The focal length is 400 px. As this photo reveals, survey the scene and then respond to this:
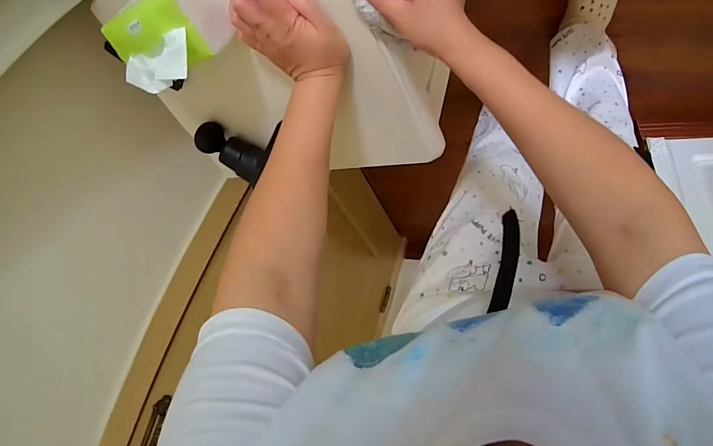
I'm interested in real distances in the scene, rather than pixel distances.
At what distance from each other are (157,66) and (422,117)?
29.0 centimetres

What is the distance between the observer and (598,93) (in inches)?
21.83

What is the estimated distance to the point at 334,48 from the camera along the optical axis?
0.35 meters

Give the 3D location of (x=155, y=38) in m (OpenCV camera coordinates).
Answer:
(-0.204, -0.178, 0.330)

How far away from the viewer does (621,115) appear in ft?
1.66

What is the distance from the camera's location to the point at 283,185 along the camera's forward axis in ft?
1.07

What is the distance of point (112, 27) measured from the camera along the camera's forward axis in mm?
350

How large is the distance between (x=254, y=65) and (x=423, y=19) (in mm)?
229

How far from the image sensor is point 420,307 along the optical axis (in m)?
0.51

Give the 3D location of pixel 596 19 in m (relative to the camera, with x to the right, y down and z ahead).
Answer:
(0.469, -0.384, 0.596)

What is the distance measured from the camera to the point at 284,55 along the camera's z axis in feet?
1.15

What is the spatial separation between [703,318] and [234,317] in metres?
0.29

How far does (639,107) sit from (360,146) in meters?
0.72

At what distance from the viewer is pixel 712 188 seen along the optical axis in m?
0.61

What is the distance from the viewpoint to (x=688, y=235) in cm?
20.2

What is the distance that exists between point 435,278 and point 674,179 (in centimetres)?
63.1

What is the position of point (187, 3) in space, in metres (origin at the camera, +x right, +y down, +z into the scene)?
(-0.171, -0.212, 0.326)
